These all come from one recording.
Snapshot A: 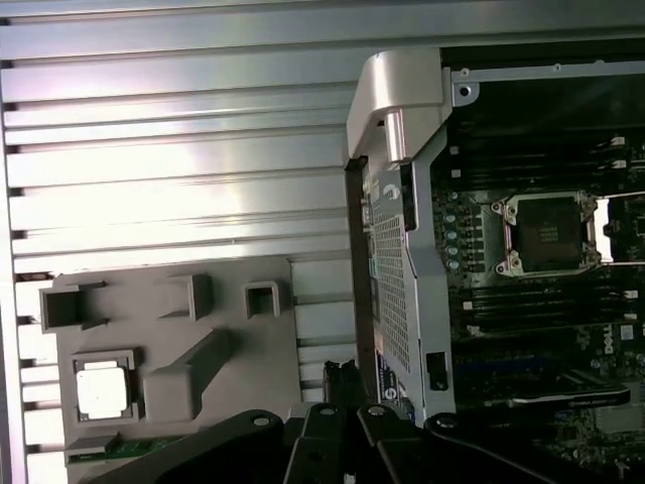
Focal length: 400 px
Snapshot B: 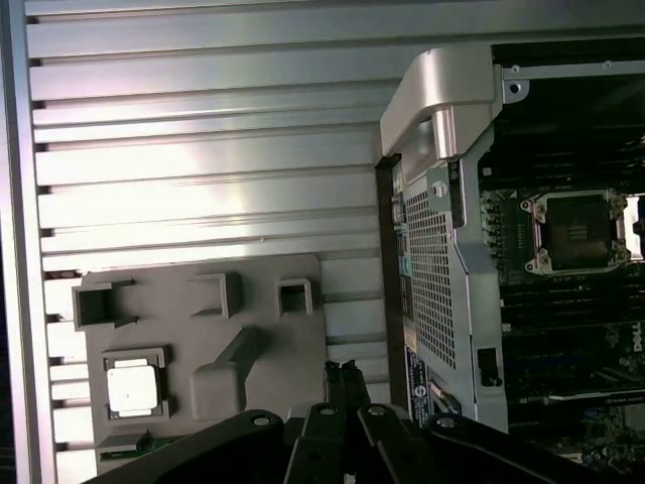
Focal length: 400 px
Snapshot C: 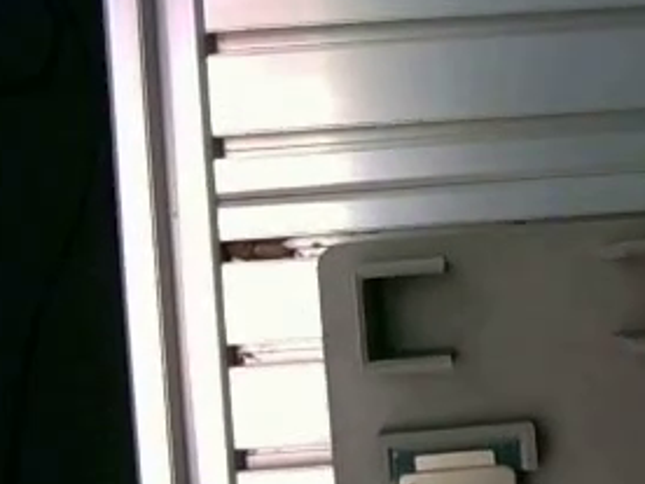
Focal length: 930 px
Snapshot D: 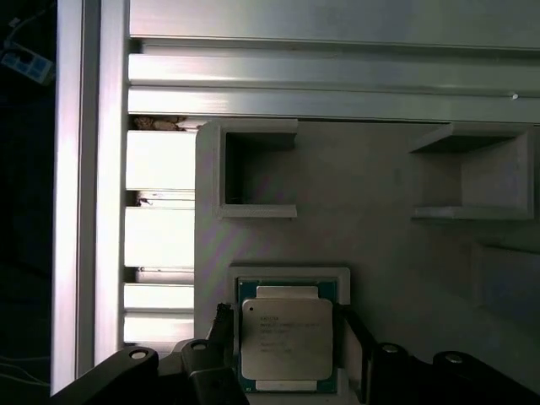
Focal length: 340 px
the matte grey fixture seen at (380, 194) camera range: 167 millimeters.
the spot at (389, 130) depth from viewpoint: 167 millimeters.
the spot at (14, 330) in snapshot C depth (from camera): 1239 millimeters.
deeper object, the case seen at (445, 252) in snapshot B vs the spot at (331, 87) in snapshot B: The spot at (331, 87) in snapshot B.
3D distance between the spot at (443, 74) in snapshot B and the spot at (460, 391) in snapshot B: 174 millimeters.
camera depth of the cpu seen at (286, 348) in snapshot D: 152 millimeters.
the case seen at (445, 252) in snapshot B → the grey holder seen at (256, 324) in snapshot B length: 198 millimeters.
